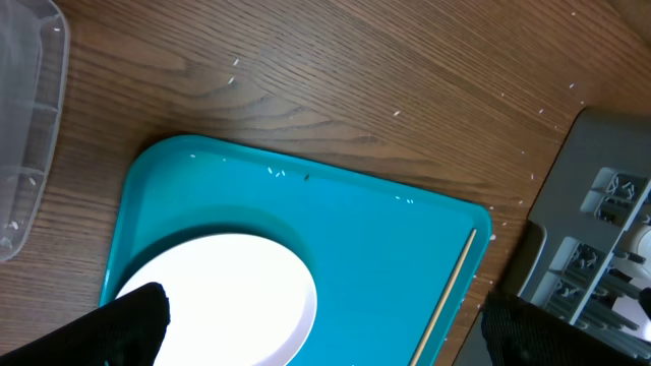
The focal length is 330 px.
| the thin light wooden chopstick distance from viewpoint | 425 mm. |
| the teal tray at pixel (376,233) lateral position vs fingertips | 55 mm to the right. |
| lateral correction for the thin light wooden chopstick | Right. |
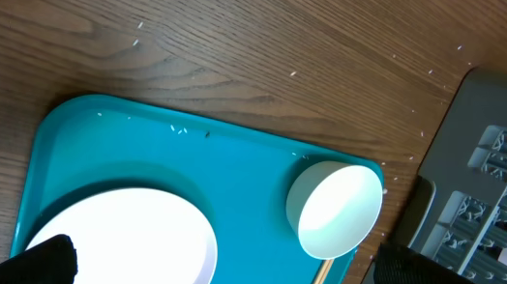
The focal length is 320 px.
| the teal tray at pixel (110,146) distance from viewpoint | 278 mm. |
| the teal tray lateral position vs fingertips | 102 mm to the left. |
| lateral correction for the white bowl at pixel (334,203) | Right. |
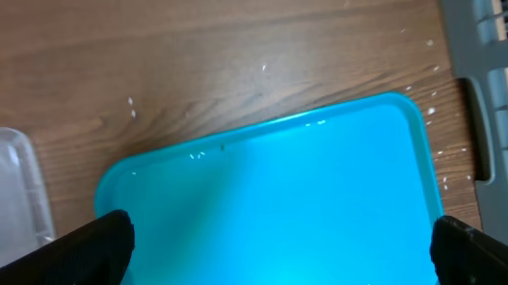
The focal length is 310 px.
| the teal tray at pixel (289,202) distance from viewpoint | 389 mm. |
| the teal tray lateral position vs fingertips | 7 mm to the right. |
